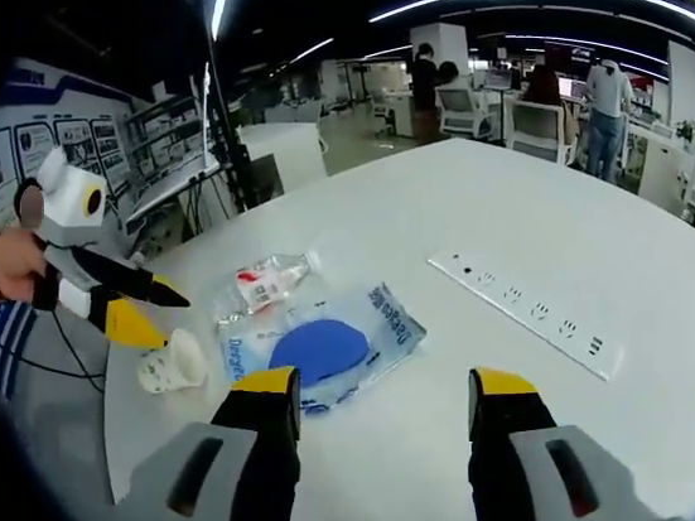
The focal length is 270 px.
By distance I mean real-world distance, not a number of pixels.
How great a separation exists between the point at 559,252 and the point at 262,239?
0.53 m

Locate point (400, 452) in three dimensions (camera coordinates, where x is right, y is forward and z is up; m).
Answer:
(0.039, 0.178, -0.162)

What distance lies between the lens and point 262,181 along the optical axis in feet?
6.50

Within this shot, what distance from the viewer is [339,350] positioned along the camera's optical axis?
26.7 cm

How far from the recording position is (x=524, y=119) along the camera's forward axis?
1404 mm

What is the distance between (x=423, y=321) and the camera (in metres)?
0.29

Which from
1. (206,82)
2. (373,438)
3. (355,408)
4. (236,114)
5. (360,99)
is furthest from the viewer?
(360,99)

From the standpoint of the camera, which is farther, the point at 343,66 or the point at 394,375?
the point at 343,66

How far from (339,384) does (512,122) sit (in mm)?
2134

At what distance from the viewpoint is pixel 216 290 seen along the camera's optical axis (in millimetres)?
323

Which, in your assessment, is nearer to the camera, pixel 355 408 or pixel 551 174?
pixel 355 408

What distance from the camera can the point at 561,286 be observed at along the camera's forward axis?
263mm

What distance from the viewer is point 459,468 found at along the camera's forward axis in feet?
0.50

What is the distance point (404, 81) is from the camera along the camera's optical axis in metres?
4.18

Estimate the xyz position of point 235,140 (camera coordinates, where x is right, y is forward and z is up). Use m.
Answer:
(-0.328, 0.656, 0.333)

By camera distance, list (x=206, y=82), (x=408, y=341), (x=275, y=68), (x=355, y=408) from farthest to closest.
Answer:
1. (x=275, y=68)
2. (x=206, y=82)
3. (x=408, y=341)
4. (x=355, y=408)

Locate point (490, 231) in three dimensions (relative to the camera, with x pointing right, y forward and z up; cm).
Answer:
(23.1, 38.9, 4.7)

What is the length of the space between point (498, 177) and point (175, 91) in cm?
529.5

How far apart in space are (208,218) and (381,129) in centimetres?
368.2

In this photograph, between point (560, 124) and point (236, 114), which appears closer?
point (560, 124)

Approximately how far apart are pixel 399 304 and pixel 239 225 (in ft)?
1.52

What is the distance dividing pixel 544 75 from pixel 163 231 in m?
4.22

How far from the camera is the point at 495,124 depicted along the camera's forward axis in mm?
2542
